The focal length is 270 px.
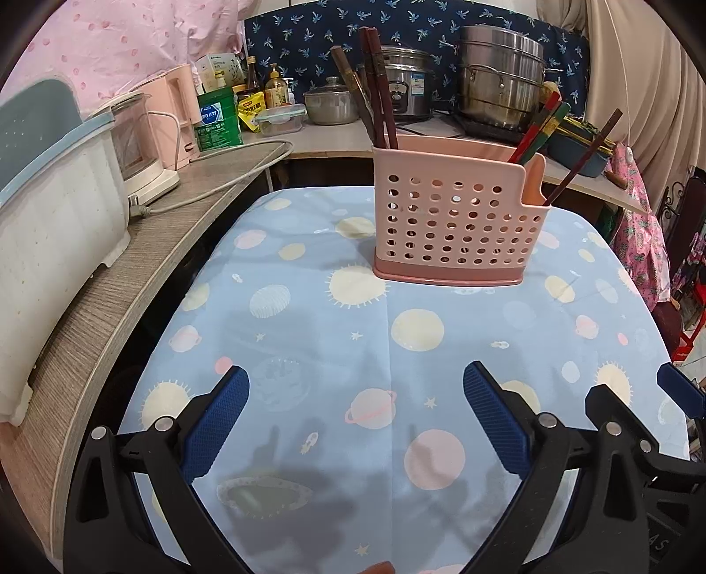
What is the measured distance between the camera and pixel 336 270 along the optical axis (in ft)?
1.023

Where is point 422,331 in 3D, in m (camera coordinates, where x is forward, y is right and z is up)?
(0.248, 0.064, -0.042)

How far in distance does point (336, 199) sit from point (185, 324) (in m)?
0.300

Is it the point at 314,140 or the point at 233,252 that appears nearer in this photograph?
the point at 233,252

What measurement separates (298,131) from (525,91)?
2.201ft

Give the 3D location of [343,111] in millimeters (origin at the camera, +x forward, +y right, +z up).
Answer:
(690, -30, 520)

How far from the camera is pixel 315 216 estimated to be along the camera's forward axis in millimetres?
400

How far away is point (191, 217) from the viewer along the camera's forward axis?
0.311 meters

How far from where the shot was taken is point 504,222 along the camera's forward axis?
9.02 inches

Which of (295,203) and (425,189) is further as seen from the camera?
(295,203)

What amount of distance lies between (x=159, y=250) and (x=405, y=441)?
1.078ft

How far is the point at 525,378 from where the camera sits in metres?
0.202

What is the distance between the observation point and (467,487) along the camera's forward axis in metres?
0.145

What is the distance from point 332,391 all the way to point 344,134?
632 millimetres

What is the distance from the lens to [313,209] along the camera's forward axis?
415mm

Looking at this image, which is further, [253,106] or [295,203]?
[253,106]

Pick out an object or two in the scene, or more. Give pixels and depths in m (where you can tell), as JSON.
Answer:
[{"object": "pink perforated utensil holder", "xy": [455, 230], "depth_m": 0.243}, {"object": "white tub", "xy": [49, 212]}, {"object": "wooden counter", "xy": [133, 283], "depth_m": 0.225}, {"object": "pink appliance", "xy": [163, 98], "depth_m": 0.357}, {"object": "blue planet-print cloth", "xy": [309, 336], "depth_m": 0.251}]

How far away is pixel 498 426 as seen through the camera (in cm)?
7.4
